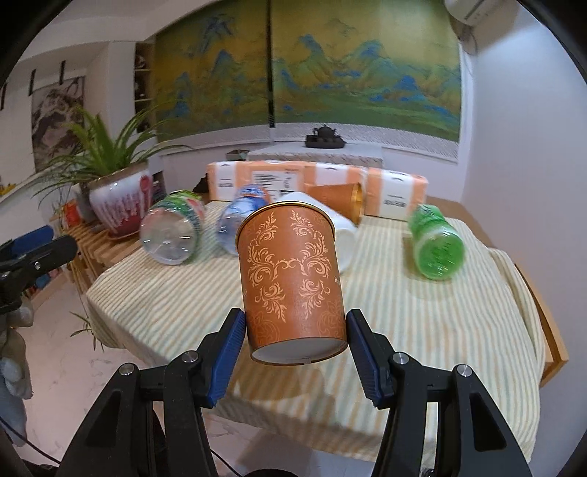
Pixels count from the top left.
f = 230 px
> Give me the depth of pixel column 128, row 275. In meters, please.
0.257m.
> At what distance from the camera does pixel column 359, row 70 appear, in meters?
1.187m.
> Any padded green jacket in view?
No.
> What's the z-distance of the orange paper cup at column 292, row 283 from the camera, in meters?
0.108m.
> i need the depth for the striped tablecloth at column 183, row 301
In meters, please.
0.221m.
> What's farther from the viewpoint: the green bottle or pixel column 334, row 364?
The green bottle.
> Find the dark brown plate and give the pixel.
I don't see any dark brown plate in this image.
